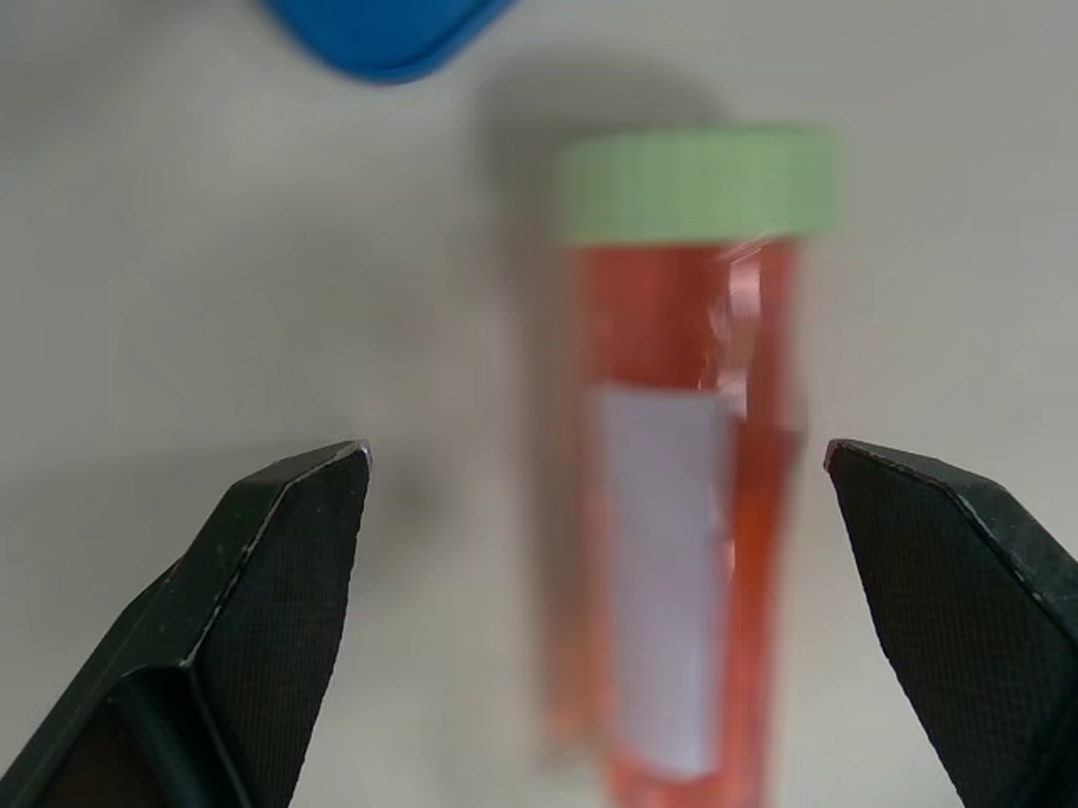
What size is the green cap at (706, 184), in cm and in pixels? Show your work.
Physical size ≈ 3.7 cm
Edge pixels: (563, 192), (833, 178)
Size in the image = √((833 − 563)² + (192 − 178)²) = 270 px
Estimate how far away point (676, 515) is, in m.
0.091
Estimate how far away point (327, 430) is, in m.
0.105
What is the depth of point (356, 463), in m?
0.096
